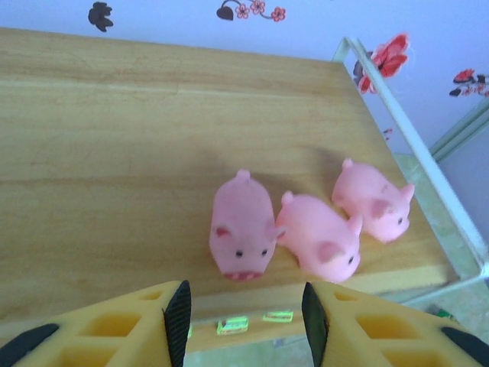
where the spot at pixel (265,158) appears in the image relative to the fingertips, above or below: above
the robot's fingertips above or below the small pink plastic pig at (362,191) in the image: below
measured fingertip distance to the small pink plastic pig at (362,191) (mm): 93
